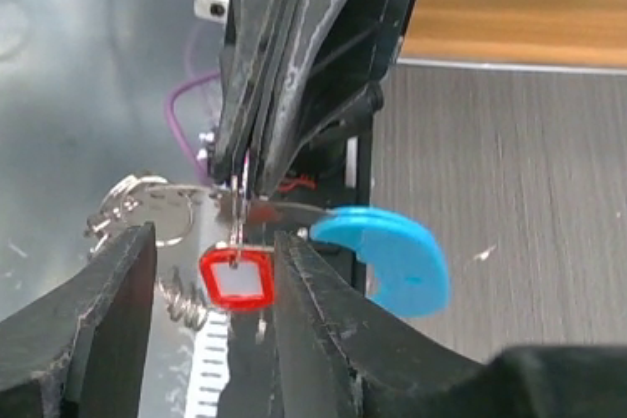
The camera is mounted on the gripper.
Which piece, right or left, would the red-headed key near (238, 276) land in if the picture were sliced top to bottom at a point between the red-headed key near (238, 276) and the light-blue crescent tag near (385, 258)? -> left
If the red-headed key near (238, 276) were knocked directly away from the light-blue crescent tag near (385, 258), would it slide toward the right or left edge of the picture? -> left
